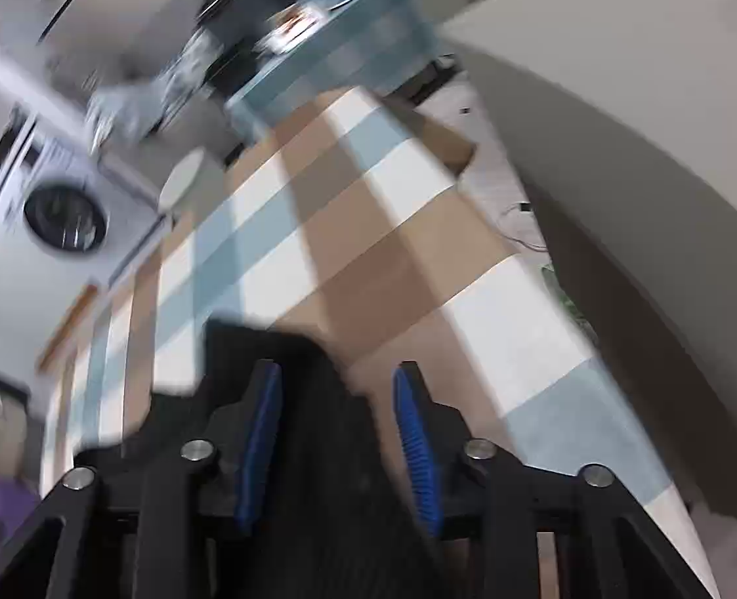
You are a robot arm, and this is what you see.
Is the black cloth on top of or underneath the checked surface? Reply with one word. On
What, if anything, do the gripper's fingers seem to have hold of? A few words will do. Nothing clearly; dark fabric is close by
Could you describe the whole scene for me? The view is tilted and a bit blurry, looking over a surface with a brown, white and blue-grey checked pattern, with dark fabric lying on it near the gripper. A white front-loading machine with a round dark door stands at the left, and assorted clutter is at the back. A large plain pale surface fills the right side.
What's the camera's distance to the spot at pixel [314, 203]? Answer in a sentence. The spot at pixel [314, 203] is at a depth of 0.329 m.
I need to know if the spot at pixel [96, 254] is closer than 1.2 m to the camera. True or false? False.
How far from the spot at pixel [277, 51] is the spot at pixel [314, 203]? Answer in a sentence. From the spot at pixel [314, 203] to the spot at pixel [277, 51] it is 0.814 m.
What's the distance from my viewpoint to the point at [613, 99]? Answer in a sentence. In camera coordinates, the point at [613, 99] has a depth of 0.144 m.
